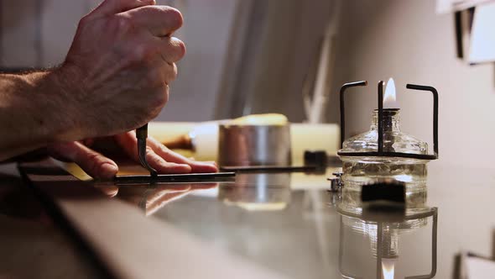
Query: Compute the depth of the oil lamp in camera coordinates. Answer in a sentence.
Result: The oil lamp sits 25.8 inches from the camera.
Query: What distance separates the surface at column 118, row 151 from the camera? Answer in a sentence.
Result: The range from the camera to the surface at column 118, row 151 is 37.3 inches.
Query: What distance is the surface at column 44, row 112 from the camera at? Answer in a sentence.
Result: The camera sees the surface at column 44, row 112 at a depth of 28.7 inches.
